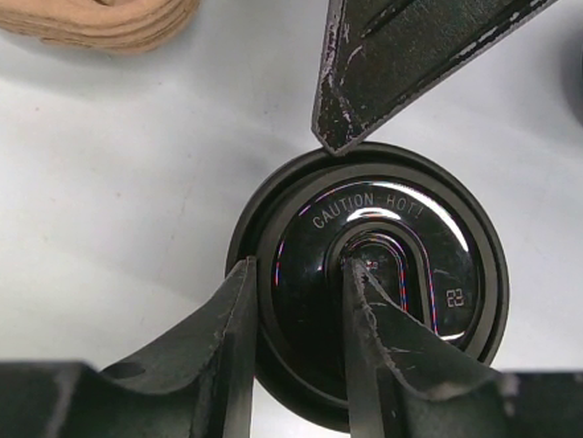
Relative to the camera, point [395, 200] sits at a depth of 15.4cm.
Relative to the camera, point [324, 60] sits at a depth of 14.9cm.
Relative to the camera, point [582, 41] sits at a depth of 28.2cm.
Relative to the camera, point [272, 207] sits at a depth of 15.8cm.
Relative to the camera, point [296, 80] sits at a depth of 27.1cm.
Relative to the camera, point [64, 113] sits at a depth of 26.1cm.
Point [550, 156] lies at roughly 27.0cm from the camera.
